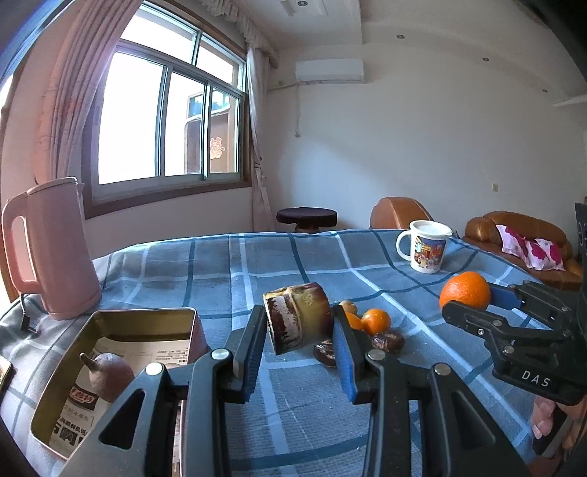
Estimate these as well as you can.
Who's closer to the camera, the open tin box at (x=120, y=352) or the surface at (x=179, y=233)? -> the open tin box at (x=120, y=352)
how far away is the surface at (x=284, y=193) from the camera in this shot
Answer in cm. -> 267.2 cm
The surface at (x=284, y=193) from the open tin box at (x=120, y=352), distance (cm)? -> 262.2 cm
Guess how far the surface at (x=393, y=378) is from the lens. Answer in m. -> 0.062 m
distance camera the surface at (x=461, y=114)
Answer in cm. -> 174.7 cm
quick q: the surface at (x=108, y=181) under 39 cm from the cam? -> no
